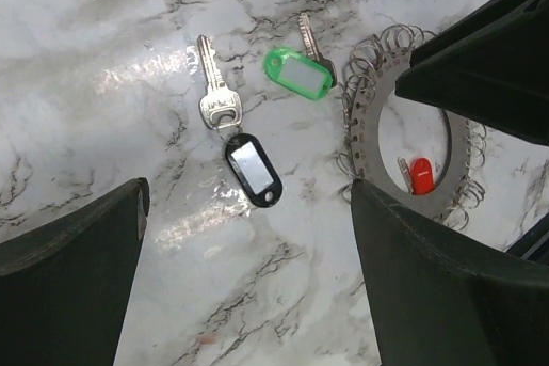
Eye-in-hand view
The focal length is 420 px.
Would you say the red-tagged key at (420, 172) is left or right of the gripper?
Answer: I'm going with right.
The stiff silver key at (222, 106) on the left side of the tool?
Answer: yep
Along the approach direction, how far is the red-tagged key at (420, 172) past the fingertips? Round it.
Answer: The red-tagged key at (420, 172): 10 cm.
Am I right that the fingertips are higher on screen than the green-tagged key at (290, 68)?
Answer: Nope.
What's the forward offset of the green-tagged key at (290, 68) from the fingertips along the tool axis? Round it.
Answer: 12 cm in the pointing direction.
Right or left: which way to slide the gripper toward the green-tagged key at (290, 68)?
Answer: Hmm, right.
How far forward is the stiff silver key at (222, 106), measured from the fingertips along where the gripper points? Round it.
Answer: About 9 cm.
